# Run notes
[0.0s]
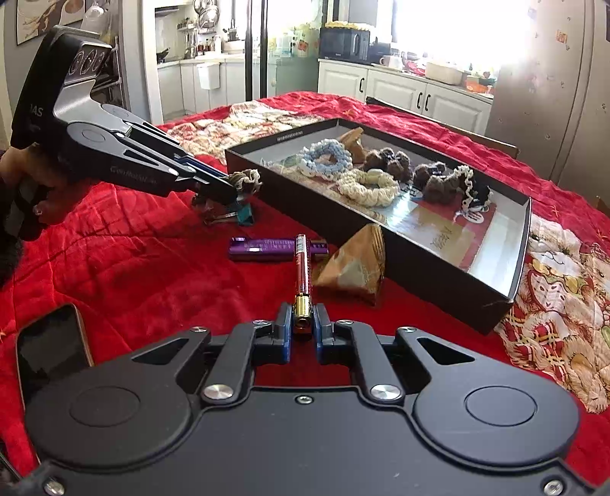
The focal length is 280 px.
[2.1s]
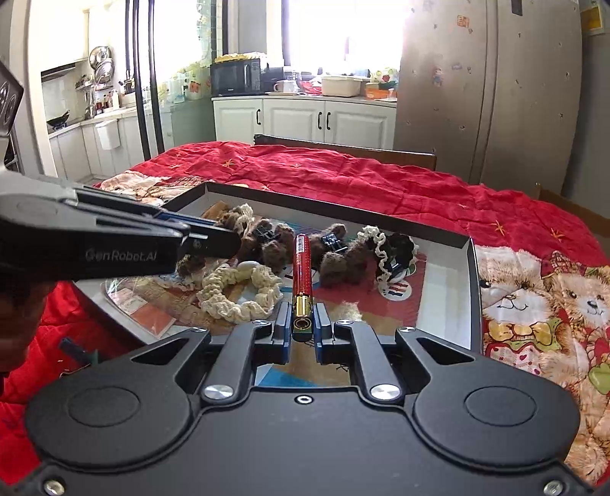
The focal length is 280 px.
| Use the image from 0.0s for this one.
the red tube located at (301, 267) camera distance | 167 mm |
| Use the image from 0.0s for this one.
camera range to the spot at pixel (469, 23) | 1352 mm |
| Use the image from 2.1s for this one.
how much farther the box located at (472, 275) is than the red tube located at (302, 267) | 43 mm |
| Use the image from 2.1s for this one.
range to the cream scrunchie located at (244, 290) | 229 mm |
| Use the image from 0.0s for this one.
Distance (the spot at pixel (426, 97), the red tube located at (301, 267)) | 1836 mm |
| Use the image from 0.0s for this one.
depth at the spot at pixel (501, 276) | 214 mm |
